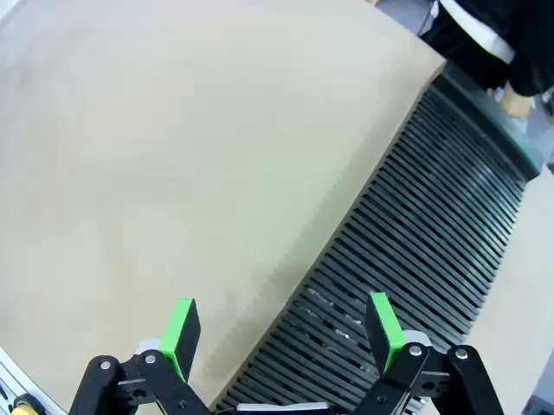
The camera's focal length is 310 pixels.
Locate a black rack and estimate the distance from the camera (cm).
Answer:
(415, 234), 27 cm
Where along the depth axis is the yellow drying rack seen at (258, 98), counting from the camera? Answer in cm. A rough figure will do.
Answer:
I don't see a yellow drying rack.
